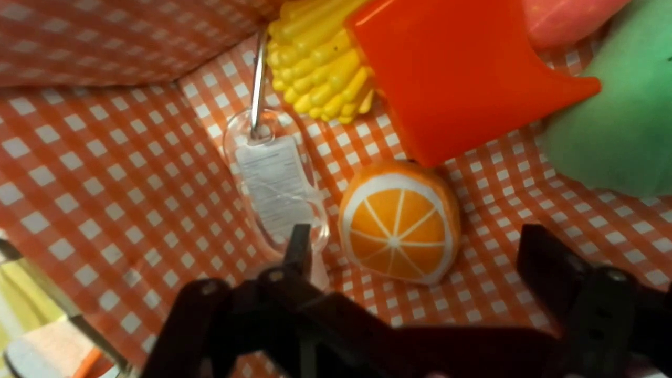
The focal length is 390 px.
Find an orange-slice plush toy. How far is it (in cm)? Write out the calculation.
Pixel: (396, 226)
Opposite edges: (341, 206), (460, 235)
Size in pixels = √((460 - 341)² + (235 - 206)²) = 122 px
Real size ≈ 5.5 cm
Depth = focal length · real size / size in pixels = 390 · 5.5 / 122 = 17.6 cm
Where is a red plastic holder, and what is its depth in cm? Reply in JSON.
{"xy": [446, 79], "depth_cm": 13.6}
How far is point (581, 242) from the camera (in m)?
0.158
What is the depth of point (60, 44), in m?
0.113
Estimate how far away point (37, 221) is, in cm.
11.5
